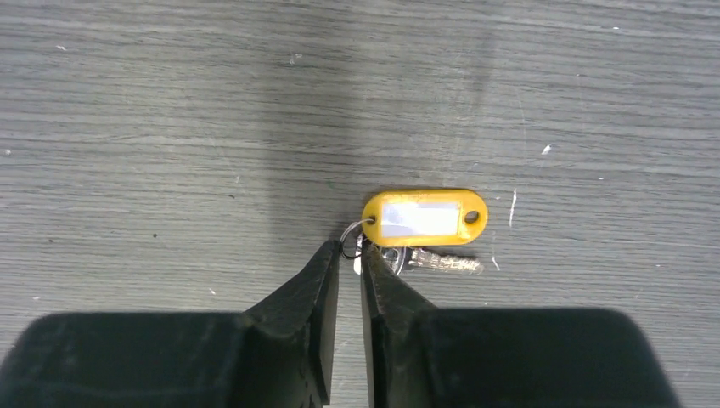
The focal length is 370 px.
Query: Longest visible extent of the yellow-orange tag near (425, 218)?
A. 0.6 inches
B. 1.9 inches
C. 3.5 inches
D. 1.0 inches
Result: B
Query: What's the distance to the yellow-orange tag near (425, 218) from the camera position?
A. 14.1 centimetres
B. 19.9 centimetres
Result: A
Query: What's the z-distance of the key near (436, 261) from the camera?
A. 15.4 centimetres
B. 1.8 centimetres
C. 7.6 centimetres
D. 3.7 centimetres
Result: A
